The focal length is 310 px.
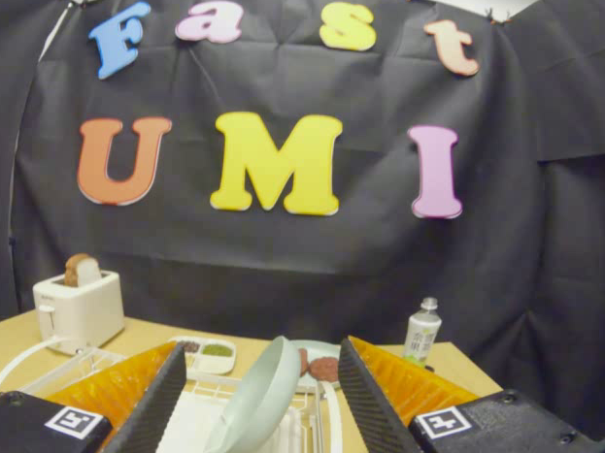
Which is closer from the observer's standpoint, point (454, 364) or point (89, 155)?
point (454, 364)

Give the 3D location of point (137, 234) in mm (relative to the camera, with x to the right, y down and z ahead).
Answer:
(-444, 26, 765)

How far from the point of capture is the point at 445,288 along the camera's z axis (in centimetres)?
81.4

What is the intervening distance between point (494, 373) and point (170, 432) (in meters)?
1.011

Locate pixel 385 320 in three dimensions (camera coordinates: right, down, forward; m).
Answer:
(0.232, 0.295, 0.807)

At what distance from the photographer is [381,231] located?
0.809 metres

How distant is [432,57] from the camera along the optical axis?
812 mm

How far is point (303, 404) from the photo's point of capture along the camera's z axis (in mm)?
415

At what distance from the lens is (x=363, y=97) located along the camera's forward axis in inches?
32.17

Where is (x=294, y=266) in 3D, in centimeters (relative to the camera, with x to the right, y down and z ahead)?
(-1.9, 11.6, 79.5)

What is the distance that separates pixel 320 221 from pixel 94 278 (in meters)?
0.559

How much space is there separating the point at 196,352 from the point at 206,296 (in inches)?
9.73

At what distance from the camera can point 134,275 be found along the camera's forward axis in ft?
2.511

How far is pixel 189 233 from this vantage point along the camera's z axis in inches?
30.69

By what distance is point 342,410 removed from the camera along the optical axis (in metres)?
0.413

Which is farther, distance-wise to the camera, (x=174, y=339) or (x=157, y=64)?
(x=157, y=64)

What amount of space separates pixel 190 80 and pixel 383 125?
1.874 ft

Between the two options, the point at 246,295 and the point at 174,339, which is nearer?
the point at 174,339

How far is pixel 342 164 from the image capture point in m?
0.814

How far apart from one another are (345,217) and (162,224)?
1.579ft

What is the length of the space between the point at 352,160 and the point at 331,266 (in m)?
0.324
